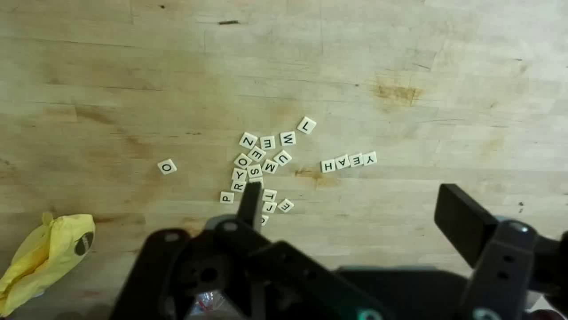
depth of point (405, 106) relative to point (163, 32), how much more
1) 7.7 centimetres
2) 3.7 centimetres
1)
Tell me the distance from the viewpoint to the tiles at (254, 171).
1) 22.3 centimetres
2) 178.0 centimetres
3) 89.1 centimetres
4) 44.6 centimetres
4)
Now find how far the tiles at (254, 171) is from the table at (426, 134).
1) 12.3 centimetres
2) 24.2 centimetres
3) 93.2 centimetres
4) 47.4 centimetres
2)
